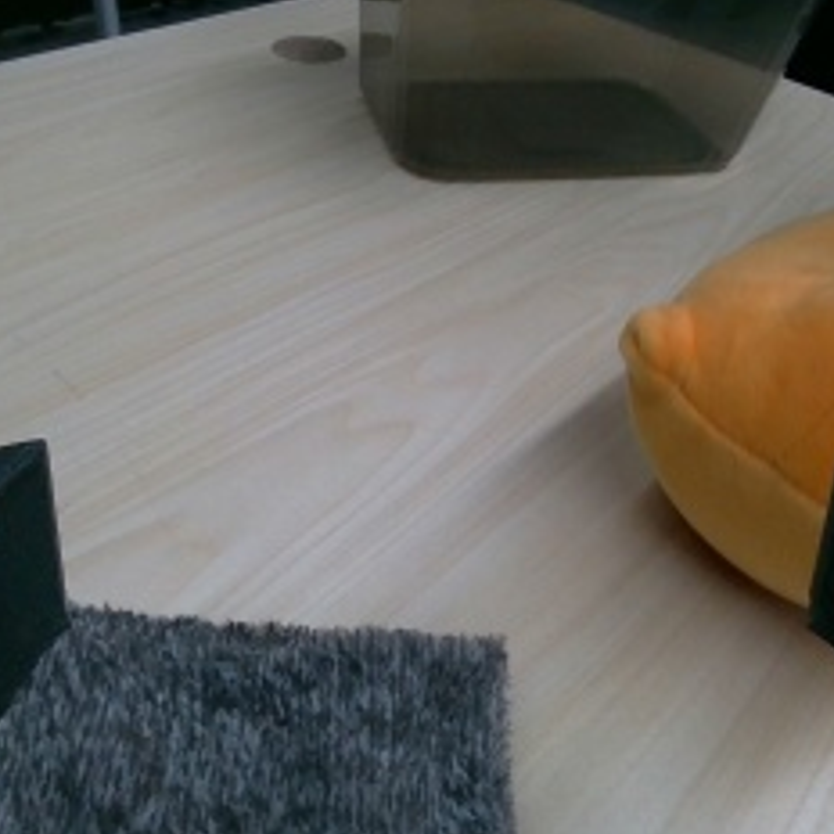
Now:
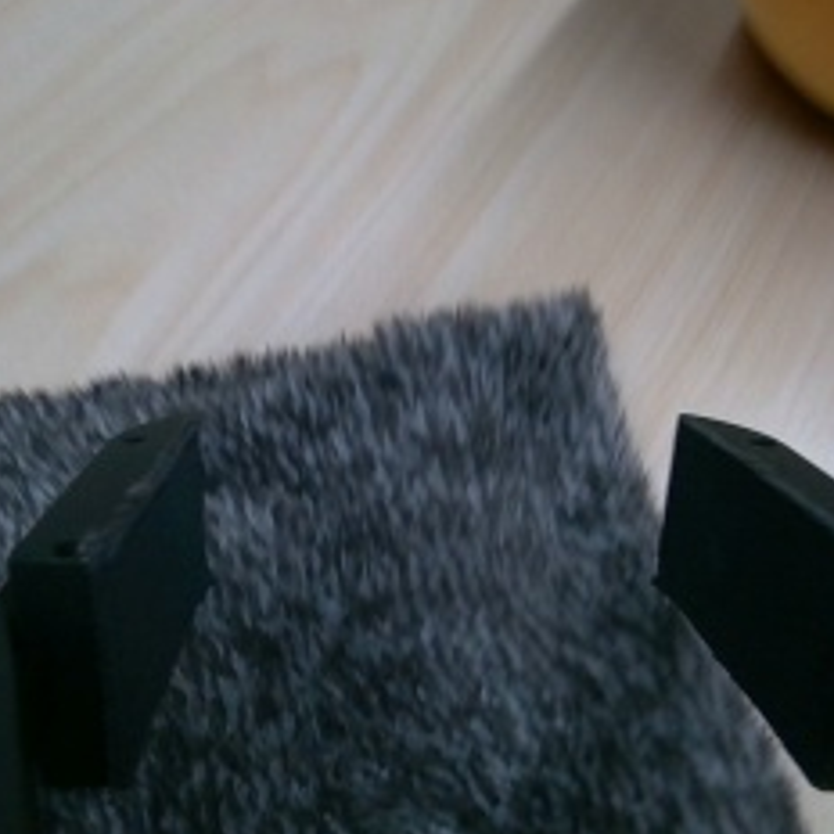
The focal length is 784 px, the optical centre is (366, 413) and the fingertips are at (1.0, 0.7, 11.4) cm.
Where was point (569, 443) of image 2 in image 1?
[462, 739]
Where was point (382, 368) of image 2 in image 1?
[353, 657]
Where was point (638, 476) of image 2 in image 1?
[503, 774]
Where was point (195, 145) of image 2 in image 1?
[288, 462]
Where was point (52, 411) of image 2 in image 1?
[146, 630]
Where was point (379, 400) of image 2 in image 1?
[346, 678]
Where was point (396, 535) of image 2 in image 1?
[329, 769]
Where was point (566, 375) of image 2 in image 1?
[470, 692]
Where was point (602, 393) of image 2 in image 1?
[492, 710]
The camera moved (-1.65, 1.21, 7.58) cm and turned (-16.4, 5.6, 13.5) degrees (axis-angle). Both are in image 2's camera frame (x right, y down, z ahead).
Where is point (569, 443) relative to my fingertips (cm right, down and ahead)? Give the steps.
Same point in image 1: (462, 739)
Lens distortion: small
Corrected for the turn = (462, 739) rotated by (16.4, -5.6, -13.5) degrees = (424, 478)
Parallax in x = 424 − 569 = -145 px
Pixels from centre = 424 − 366 = 58 px
Depth = (focal length × move right − pixels from centre × move ahead) ÷ parallax = (784 × (-1.65) − 58 × 7.58) ÷ (-145) = (-1293.6 − 439.64) ÷ (-145) = -1733.24 ÷ (-145) = 12.0 cm
Right of the camera = (x − centre x) × depth ÷ focal length = (569 − 366) × 12.0 ÷ 784 = 3.1 cm
Down from the camera = (y − centre y) × depth ÷ focal length = (443 − 413) × 12.0 ÷ 784 = 0.5 cm
From the fingertips = (right, down, depth) − fingertips = (3.1, 0.5, 12.0) − (1.0, 0.7, 11.4) = (2.1, -0.2, 0.6) cm
Between the fingers? maybe
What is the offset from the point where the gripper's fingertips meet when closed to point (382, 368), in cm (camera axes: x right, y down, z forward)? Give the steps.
Same point in image 1: (353, 657)
Lens distortion: small
Corrected for the turn = (353, 657) rotated by (16.4, -5.6, -13.5) degrees = (308, 433)
Parallax in x = 308 − 382 = -74 px
Pixels from centre = 308 − 366 = -58 px
Depth = (focal length × move right − pixels from centre × move ahead) ÷ parallax = (784 × (-1.65) − (-58) × 7.58) ÷ (-74) = (-1293.6 − (-439.64)) ÷ (-74) = -853.96 ÷ (-74) = 11.5 cm
Right of the camera = (x − centre x) × depth ÷ focal length = (382 − 366) × 11.5 ÷ 784 = 0.2 cm
Down from the camera = (y − centre y) × depth ÷ focal length = (368 − 413) × 11.5 ÷ 784 = -0.7 cm
From the fingertips = (right, down, depth) − fingertips = (0.2, -0.7, 11.5) − (1.0, 0.7, 11.4) = (-0.8, -1.4, 0.1) cm
Between the fingers? maybe
